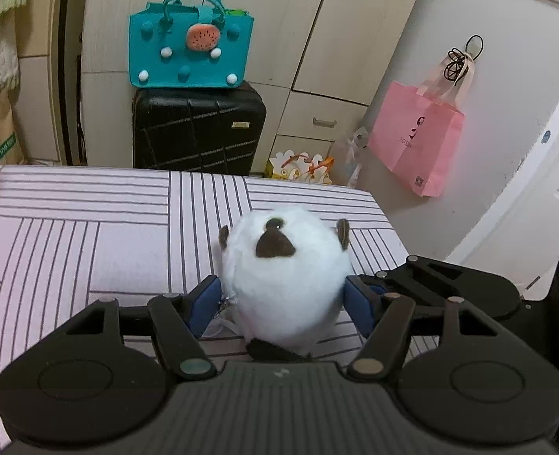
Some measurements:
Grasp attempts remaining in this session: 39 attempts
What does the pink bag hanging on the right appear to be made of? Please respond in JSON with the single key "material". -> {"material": "fabric"}
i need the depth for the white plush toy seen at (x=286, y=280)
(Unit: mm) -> About 139mm.
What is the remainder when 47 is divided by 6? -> The remainder is 5.
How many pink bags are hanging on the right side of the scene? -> One pink bag.
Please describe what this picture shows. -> A black two-fingered gripper is positioned around a round white fuzzy object with dark patches on a striped surface, with a teal bag, a black case and a hanging pink bag in the background.
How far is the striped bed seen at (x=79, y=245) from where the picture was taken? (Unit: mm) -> About 177mm.
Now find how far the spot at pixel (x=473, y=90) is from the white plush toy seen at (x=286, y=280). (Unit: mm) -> About 832mm.
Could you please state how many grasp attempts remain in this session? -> There are 39 attempts remaining in this session.
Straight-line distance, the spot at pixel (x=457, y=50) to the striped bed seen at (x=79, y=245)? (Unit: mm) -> About 935mm.
